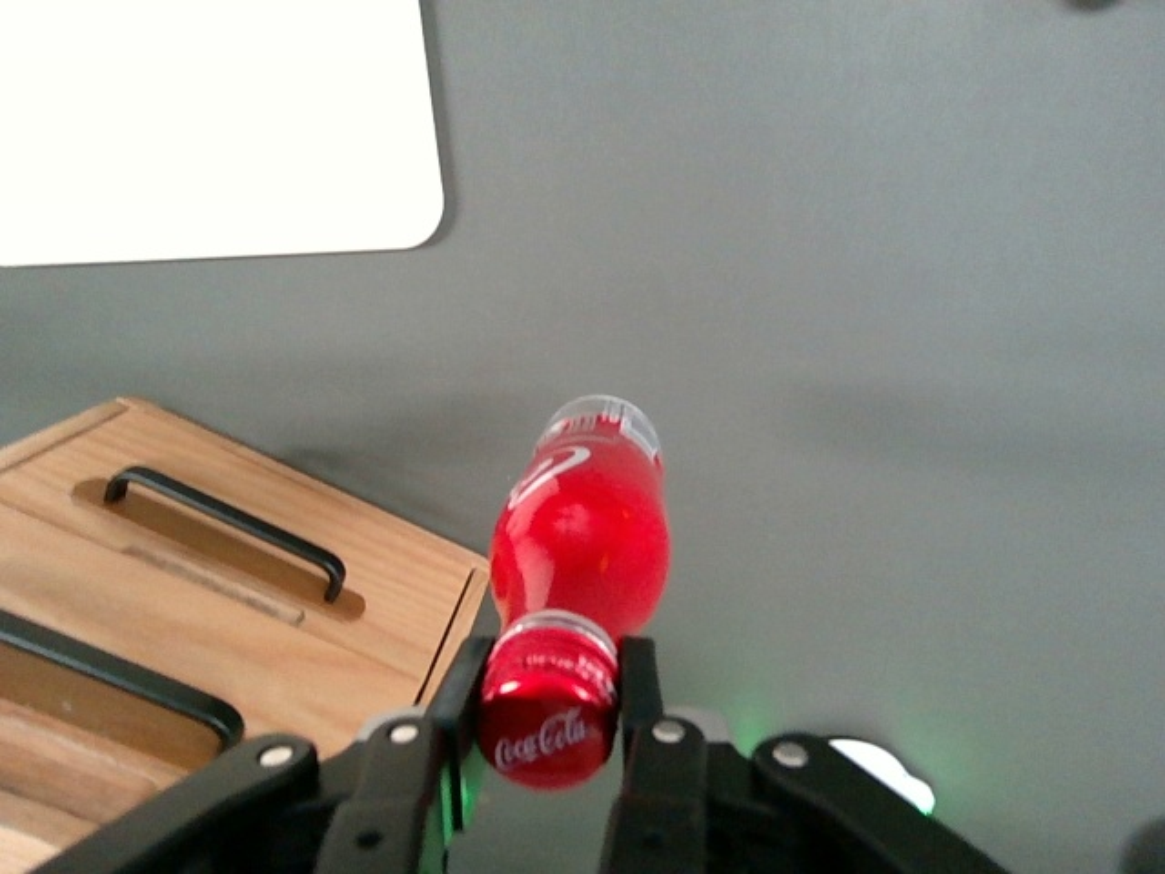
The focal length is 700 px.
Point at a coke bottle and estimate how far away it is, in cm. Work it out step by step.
Location: (579, 547)
Opposite edges: (491, 571), (652, 612)
Size in pixels = sqrt((652 - 491)**2 + (612 - 571)**2) = 166 px
Actual size ~ 4.4 cm
Depth = focal length * actual size / size in pixels = 700 * 4.4 / 166 = 18.6 cm
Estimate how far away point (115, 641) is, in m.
0.386
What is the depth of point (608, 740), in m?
0.131
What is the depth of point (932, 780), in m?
0.709
